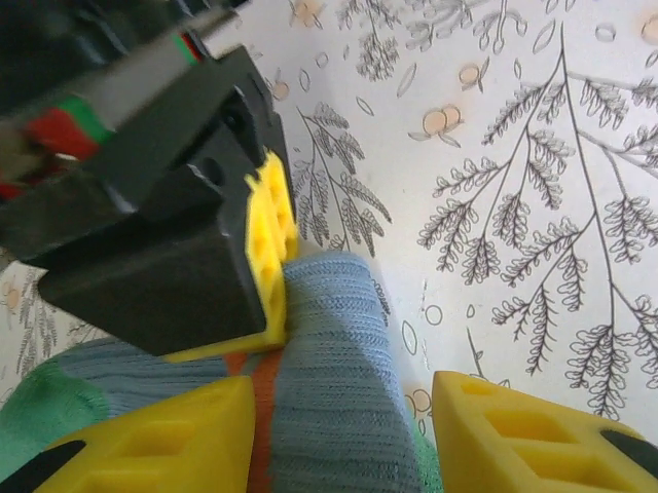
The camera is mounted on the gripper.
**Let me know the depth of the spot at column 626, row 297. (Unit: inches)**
4.4 inches.

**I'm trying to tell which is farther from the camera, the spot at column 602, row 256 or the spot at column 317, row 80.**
The spot at column 317, row 80.

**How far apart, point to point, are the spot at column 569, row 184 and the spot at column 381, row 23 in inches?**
3.9 inches.

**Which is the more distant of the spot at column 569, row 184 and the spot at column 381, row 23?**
The spot at column 381, row 23.

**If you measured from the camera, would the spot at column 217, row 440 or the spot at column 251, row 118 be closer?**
The spot at column 217, row 440.

